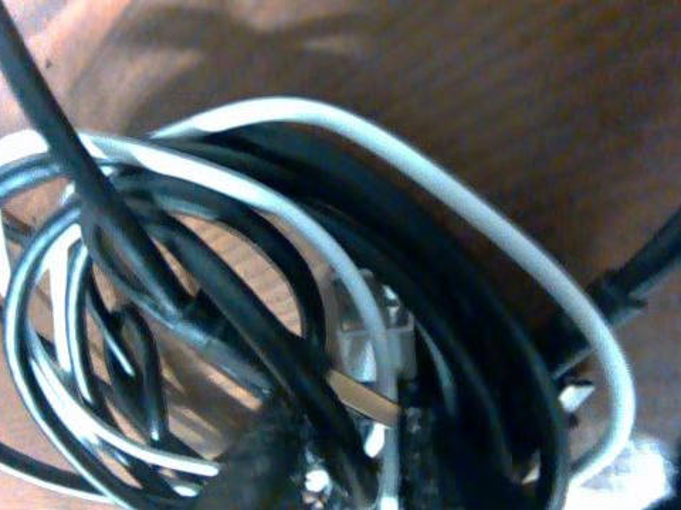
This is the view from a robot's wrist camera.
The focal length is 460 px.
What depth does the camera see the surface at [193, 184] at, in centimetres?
7.5 cm

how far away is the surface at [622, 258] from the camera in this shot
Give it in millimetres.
67 mm

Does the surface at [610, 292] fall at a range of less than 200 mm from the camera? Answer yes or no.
yes

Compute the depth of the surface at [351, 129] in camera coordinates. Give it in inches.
2.8 in

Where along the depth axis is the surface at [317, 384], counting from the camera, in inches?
3.0 in

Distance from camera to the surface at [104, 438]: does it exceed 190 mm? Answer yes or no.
no

